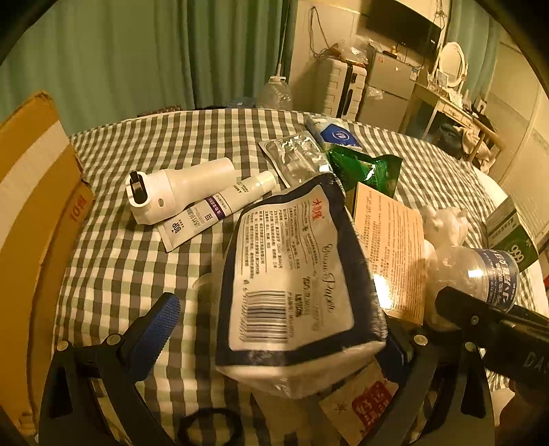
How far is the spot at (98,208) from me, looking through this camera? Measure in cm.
17.4 cm
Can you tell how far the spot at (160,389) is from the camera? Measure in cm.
9.7 cm
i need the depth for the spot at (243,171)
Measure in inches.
8.2 in
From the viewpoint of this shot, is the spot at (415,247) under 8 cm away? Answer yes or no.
No
